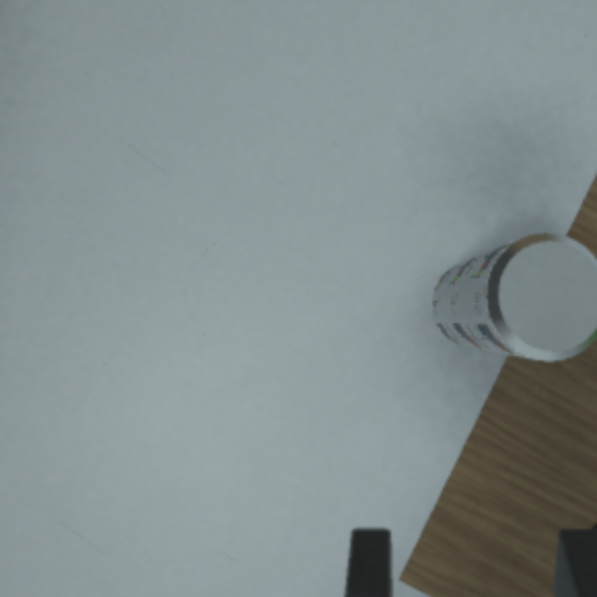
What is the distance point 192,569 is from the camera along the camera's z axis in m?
0.366

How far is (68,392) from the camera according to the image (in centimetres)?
37.3

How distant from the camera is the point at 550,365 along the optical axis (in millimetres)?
357

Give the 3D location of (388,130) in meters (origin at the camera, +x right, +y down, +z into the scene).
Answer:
(0.059, -0.108, 0.369)

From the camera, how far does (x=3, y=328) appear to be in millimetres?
376

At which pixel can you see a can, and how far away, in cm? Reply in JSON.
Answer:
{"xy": [525, 299], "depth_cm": 22.9}

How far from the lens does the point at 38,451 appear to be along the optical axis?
373 millimetres

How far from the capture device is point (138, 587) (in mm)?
367

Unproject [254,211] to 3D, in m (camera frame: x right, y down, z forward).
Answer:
(-0.025, -0.055, 0.371)

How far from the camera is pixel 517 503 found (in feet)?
1.166

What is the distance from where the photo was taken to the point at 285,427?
0.366 m
